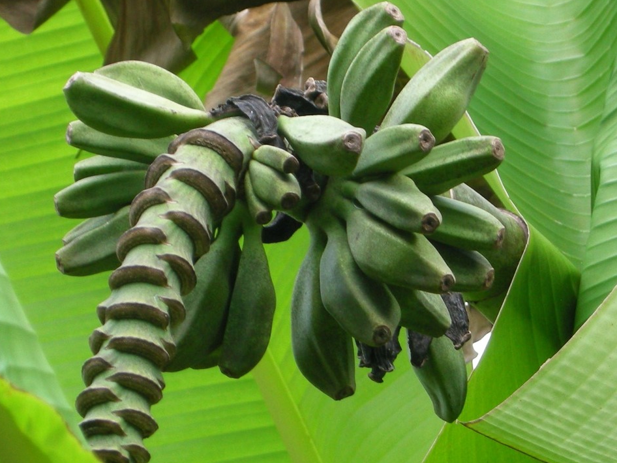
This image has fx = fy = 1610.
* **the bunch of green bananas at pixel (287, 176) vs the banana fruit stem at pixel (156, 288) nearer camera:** the banana fruit stem
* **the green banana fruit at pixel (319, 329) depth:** 1.29 meters
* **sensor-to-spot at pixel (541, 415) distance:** 1.24 meters
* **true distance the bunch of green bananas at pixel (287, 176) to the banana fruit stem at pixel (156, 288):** 0.21 meters
